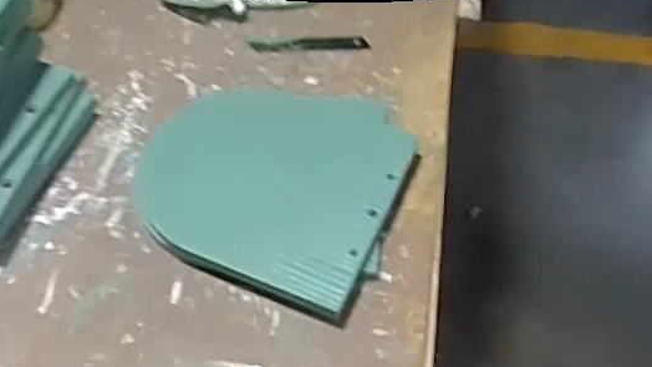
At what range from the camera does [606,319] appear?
1769 millimetres

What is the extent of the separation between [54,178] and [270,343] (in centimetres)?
20.8

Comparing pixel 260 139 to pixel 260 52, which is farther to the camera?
pixel 260 52

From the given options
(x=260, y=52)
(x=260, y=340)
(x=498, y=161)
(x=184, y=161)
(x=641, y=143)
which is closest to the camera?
(x=260, y=340)

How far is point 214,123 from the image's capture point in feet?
1.694

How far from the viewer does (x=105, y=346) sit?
44.1 centimetres

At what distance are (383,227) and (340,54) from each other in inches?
7.00

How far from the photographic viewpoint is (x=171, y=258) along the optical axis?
477 mm

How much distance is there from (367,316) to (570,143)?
1.625 m

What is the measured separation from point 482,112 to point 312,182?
162.1cm

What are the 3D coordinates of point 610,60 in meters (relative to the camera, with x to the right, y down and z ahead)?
(0.757, -0.328, 1.884)

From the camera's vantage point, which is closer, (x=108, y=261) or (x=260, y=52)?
(x=108, y=261)

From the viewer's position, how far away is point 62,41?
23.72 inches

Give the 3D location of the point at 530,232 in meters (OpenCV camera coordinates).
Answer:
(0.567, 0.134, 1.961)

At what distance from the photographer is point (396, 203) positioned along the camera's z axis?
0.487 meters

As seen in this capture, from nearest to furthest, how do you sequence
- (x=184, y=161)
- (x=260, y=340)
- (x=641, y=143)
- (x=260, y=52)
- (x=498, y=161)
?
(x=260, y=340)
(x=184, y=161)
(x=260, y=52)
(x=641, y=143)
(x=498, y=161)

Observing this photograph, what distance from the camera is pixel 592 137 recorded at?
1.907m

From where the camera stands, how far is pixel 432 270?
474mm

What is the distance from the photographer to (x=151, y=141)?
0.520 meters

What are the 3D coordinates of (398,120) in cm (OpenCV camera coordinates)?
(5.7, -4.9, 55.0)

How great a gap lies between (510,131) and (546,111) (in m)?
0.112

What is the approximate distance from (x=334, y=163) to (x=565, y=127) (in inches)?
62.80

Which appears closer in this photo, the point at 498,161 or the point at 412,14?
the point at 412,14
